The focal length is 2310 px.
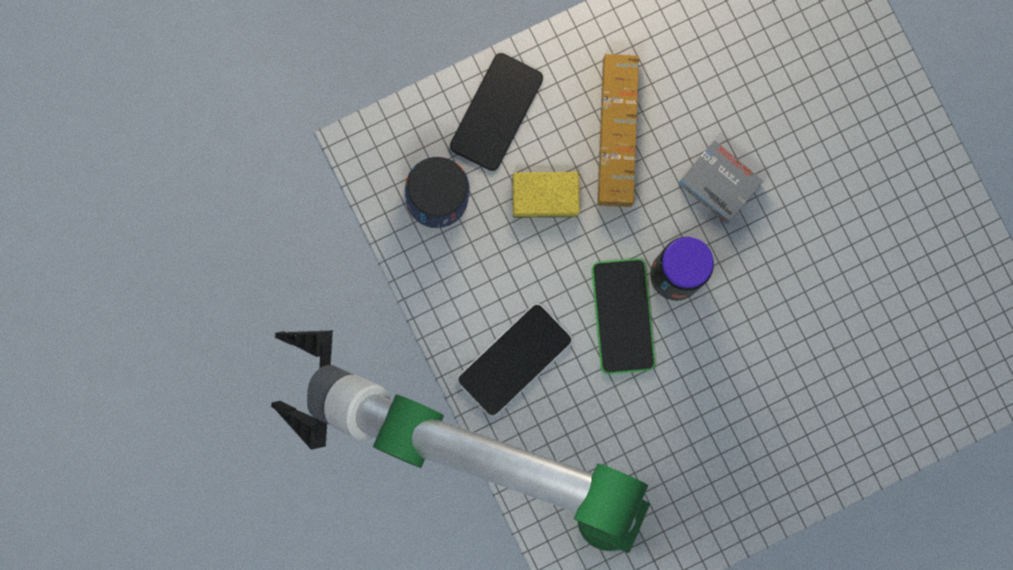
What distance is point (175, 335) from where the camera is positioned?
3922 millimetres

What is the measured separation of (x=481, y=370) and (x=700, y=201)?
1.216 ft

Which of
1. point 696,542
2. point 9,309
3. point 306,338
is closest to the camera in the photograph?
point 306,338

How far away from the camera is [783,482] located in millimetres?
3060

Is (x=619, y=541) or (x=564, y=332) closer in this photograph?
(x=619, y=541)

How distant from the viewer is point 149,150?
3.954 metres

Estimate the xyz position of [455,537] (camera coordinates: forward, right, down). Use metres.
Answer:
(3.902, -0.086, 0.426)

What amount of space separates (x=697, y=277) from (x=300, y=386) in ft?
3.820

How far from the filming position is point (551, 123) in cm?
310.1

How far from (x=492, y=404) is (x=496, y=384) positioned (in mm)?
28

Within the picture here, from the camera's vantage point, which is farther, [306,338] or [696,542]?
[696,542]

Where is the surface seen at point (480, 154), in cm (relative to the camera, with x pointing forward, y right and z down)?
(308.5, -3.4, -17.4)

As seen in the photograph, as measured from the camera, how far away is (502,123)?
3.090 metres

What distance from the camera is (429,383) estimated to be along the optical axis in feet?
12.891

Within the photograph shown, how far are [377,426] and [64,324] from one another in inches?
52.81

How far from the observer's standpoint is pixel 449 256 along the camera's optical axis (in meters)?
3.076

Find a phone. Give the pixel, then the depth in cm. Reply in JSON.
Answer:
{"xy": [623, 316], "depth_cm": 306.8}

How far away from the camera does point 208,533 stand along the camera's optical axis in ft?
12.753
